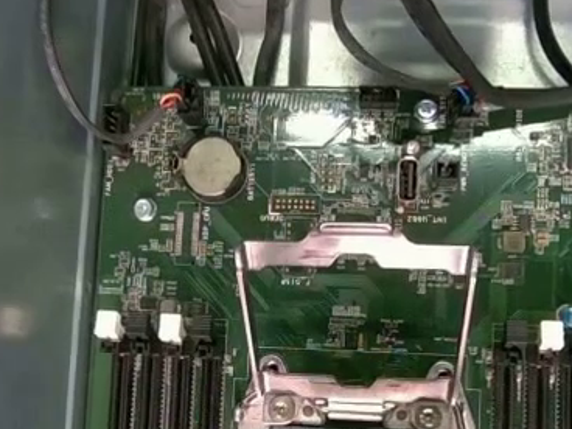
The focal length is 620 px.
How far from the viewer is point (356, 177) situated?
0.208 metres

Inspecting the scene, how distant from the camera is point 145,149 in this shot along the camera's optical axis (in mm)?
221

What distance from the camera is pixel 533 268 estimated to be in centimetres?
19.3

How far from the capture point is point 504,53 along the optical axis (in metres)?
0.222

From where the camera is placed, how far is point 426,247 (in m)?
0.195

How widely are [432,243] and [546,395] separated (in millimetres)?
60

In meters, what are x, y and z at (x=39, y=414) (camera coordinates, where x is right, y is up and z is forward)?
(-0.073, -0.060, 0.182)

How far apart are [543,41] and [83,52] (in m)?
0.154

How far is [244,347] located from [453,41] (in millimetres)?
113

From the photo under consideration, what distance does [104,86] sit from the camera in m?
0.224

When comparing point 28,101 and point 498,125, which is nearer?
point 28,101

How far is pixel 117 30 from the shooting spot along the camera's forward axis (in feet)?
0.767

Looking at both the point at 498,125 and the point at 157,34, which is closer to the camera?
the point at 498,125

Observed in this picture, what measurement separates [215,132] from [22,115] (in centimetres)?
6.3

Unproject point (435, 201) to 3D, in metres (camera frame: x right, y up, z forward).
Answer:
(0.050, 0.004, 0.202)

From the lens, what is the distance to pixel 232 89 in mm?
221

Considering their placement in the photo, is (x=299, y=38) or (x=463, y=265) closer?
(x=463, y=265)
